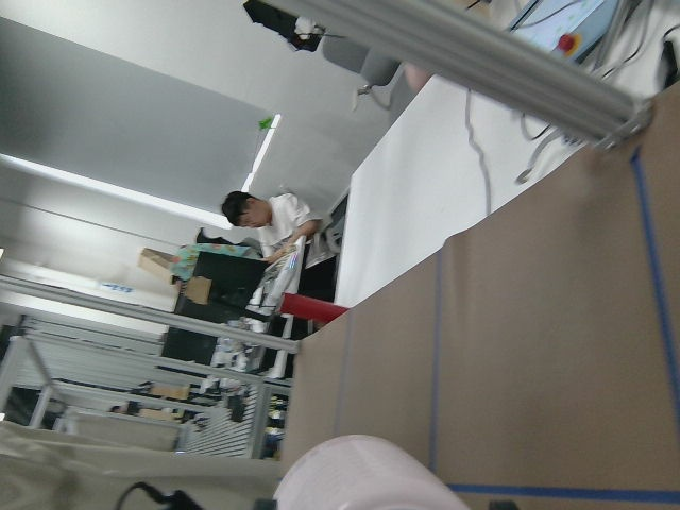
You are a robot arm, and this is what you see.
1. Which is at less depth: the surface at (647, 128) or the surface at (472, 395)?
The surface at (647, 128).
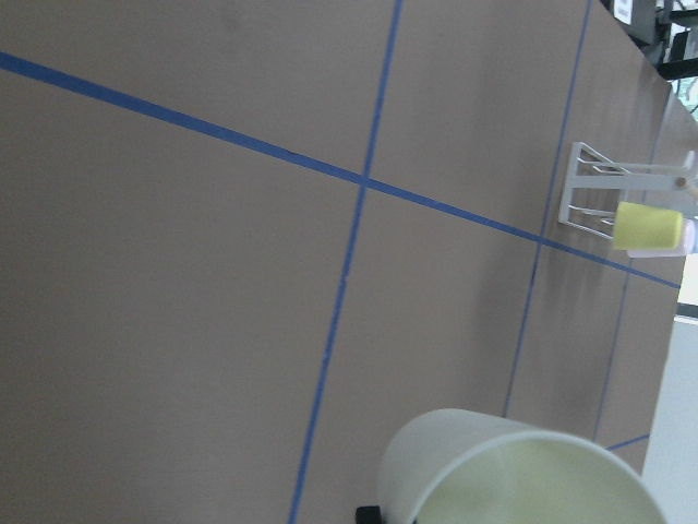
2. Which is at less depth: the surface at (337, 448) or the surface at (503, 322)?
The surface at (337, 448).
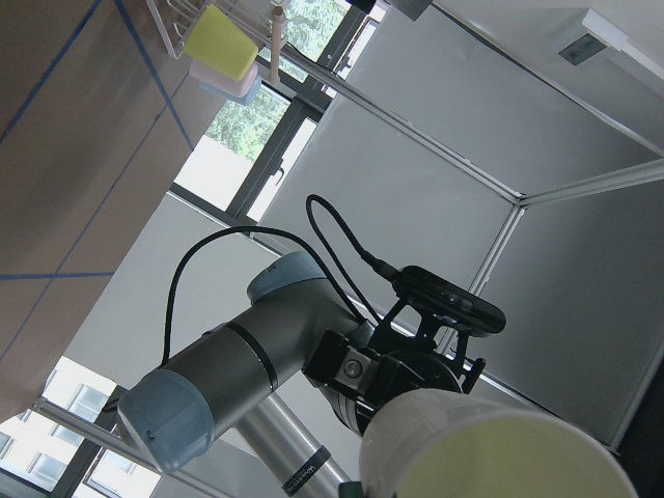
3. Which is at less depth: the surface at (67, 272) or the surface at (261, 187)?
The surface at (67, 272).
